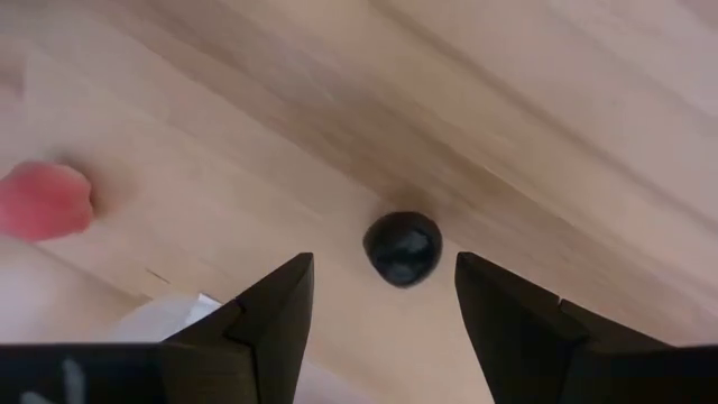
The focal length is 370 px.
width of the small dark ball near <402, 239>:
2.5 centimeters.
distance the small dark ball near <402, 239> to the red fruit near <46, 208>:
13.0 centimeters.
